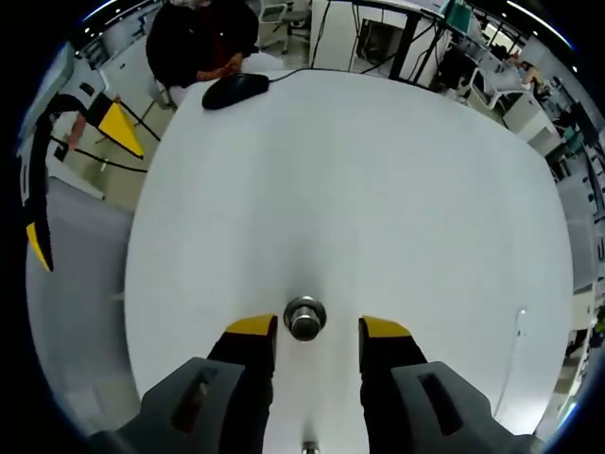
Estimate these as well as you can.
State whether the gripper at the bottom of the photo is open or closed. The gripper is open.
What's the z-distance of the spot near column 305, row 317 from the camera? 4.2 in
Checking: how far is the point at column 328, row 361 from my camera right now? 6.1 in
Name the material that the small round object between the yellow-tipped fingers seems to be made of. It seems to be made of shiny metal.
How far into the scene is the point at column 441, row 232, counting from the camera? 7.7 in
How far is the spot near column 305, row 317 located from the point at column 204, row 131? 10.5 in
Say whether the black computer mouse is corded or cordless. The mouse is corded, with a cable running from it.
